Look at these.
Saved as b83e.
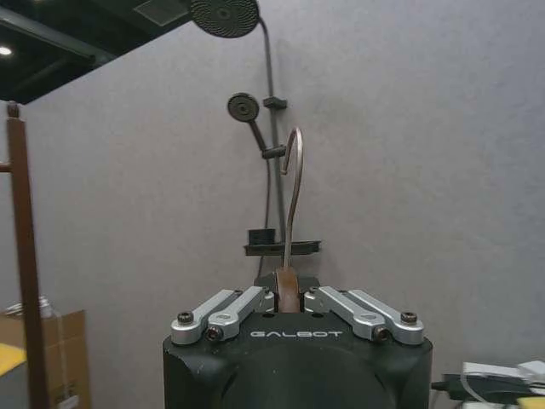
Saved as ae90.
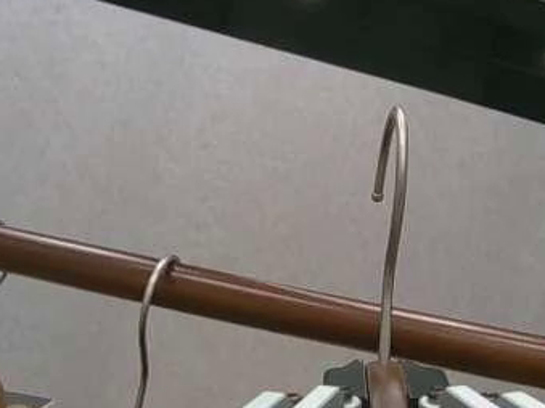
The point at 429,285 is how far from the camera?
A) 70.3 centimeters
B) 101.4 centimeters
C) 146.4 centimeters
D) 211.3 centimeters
C)
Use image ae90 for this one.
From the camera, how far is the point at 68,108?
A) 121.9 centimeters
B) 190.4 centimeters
B)
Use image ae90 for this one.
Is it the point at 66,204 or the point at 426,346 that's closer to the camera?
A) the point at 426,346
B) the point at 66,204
A)
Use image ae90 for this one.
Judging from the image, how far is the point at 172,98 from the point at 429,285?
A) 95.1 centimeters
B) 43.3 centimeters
A)
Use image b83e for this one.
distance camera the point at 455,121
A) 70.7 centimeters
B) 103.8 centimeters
B)
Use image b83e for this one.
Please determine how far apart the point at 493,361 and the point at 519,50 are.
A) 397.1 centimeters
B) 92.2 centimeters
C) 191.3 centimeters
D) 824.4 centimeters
B)
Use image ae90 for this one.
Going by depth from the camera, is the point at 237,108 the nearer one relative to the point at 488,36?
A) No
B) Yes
B)
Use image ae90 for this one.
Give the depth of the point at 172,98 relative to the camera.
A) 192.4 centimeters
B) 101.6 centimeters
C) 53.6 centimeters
A)
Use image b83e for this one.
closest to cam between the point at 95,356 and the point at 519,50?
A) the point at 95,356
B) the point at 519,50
B)
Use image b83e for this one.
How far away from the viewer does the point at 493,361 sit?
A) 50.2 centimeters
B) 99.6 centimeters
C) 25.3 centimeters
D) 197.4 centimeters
B)
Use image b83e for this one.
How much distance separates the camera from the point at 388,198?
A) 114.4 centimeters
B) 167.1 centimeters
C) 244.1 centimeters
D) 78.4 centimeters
A)
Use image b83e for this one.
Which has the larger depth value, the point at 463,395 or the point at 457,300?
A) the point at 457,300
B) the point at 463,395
A)
